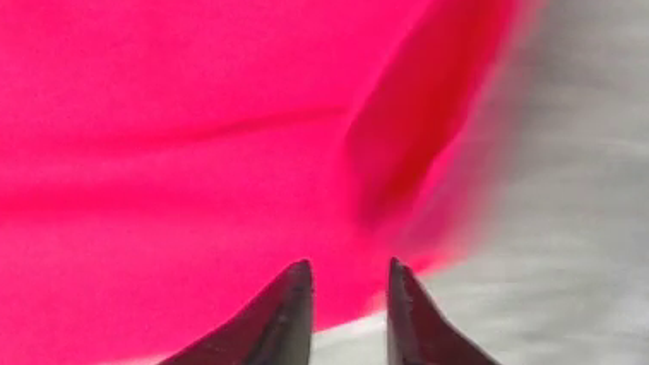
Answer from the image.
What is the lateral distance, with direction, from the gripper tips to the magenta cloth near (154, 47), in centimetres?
7.5 cm left
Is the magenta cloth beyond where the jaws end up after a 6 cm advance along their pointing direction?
yes
